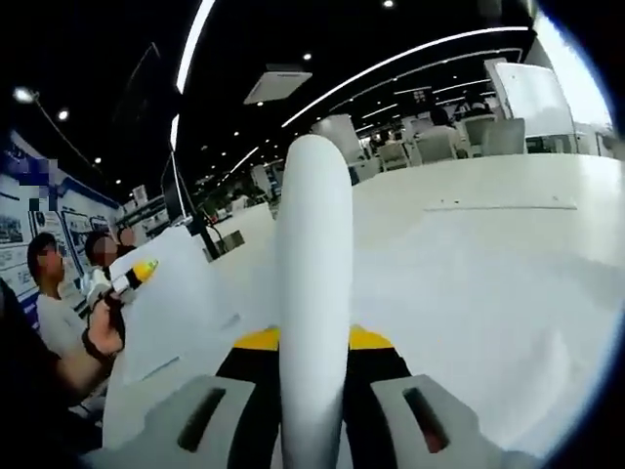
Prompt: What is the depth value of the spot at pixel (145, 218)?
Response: About 136.6 inches

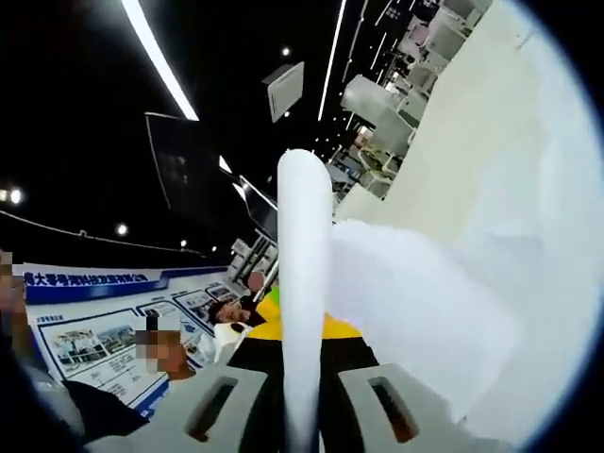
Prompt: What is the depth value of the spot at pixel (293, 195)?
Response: About 2.8 inches

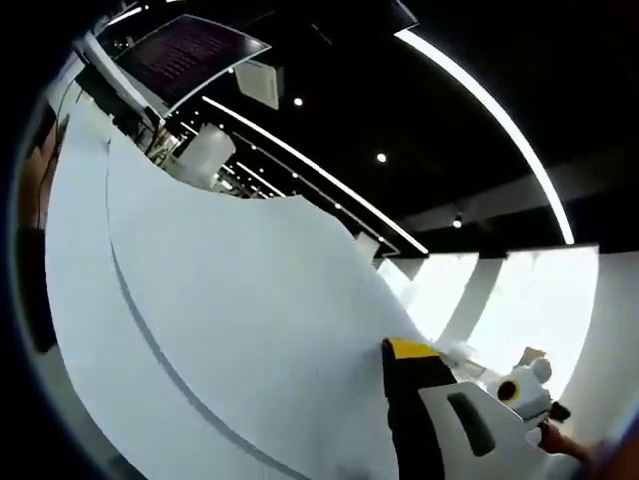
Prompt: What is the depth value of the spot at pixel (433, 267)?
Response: About 173.9 inches

